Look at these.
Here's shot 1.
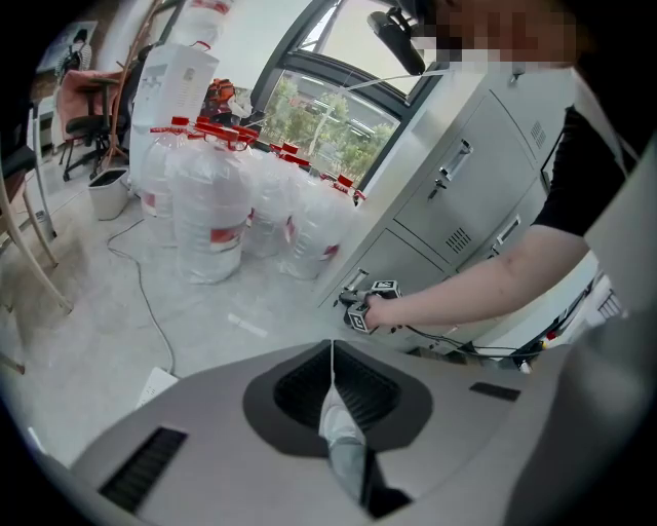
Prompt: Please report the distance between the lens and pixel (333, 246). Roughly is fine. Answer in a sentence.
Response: From where the picture was taken, pixel (333, 246) is about 677 mm away.

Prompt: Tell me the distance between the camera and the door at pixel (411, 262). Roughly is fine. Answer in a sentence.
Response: The door at pixel (411, 262) has a depth from the camera of 451 mm.

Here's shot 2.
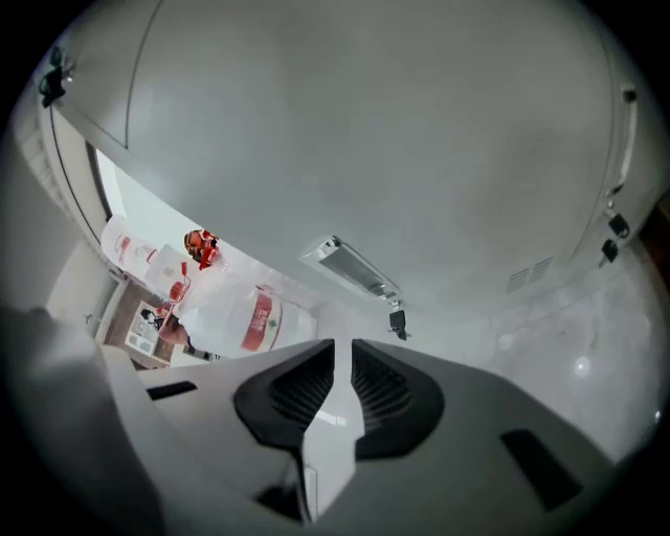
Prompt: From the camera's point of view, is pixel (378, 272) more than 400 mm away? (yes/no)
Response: no

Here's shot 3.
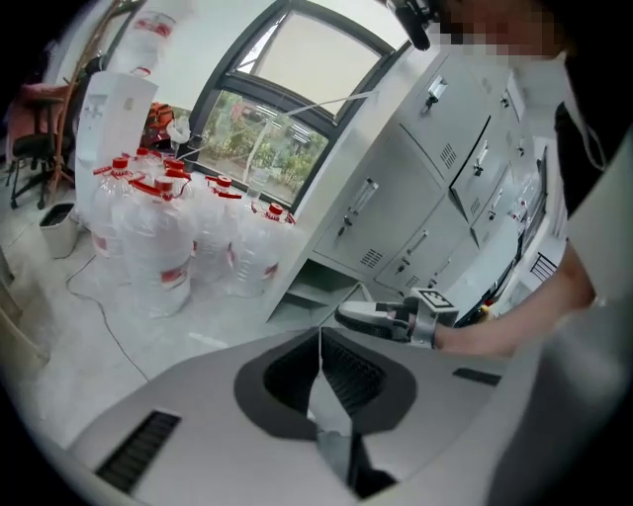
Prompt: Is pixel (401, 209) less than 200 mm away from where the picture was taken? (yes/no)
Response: no

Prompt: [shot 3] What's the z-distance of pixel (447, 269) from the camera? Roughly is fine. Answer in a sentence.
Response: Relative to the camera, pixel (447, 269) sits at a depth of 634 mm.

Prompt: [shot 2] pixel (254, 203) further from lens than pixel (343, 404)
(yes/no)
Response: no

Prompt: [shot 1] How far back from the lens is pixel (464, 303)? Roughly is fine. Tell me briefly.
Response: Measured from the camera, pixel (464, 303) is 216 mm away.

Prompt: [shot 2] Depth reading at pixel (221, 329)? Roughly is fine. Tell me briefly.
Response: The distance between the lens and pixel (221, 329) is 384 mm.

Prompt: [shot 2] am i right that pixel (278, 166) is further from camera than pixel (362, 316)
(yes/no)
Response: no

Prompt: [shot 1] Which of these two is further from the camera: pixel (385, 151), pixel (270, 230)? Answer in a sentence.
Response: As for pixel (385, 151) and pixel (270, 230), the farther away is pixel (385, 151).

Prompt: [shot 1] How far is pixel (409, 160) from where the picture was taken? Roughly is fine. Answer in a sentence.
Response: From the look of it, pixel (409, 160) is 389 mm from the camera.

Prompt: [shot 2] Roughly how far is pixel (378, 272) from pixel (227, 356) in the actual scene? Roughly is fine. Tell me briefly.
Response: Straight-line distance, pixel (378, 272) to pixel (227, 356): 566 mm.

